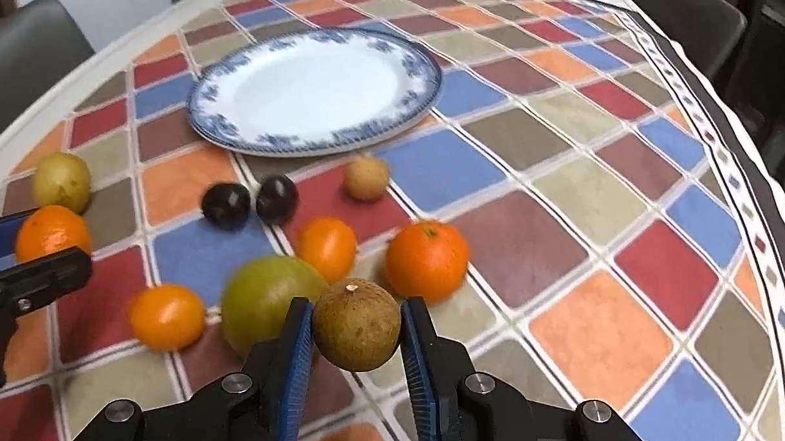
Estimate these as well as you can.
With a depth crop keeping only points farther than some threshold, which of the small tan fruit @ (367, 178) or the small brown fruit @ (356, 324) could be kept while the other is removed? The small tan fruit.
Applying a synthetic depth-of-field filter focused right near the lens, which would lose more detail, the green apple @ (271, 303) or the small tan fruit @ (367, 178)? The small tan fruit.
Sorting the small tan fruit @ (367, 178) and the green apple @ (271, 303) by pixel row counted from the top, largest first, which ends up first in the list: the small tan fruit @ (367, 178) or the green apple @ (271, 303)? The green apple.
